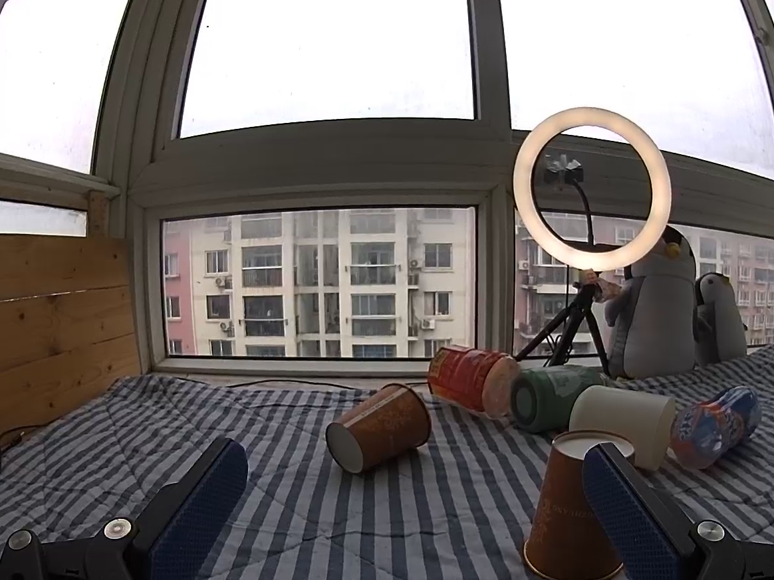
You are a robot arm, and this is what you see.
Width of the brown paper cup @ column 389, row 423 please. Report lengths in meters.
0.057

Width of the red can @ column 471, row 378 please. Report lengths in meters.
0.073

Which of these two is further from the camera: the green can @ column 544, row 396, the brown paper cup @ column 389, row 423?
green can

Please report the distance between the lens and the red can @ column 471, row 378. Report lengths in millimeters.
485

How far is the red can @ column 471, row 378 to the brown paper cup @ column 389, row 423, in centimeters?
14.9

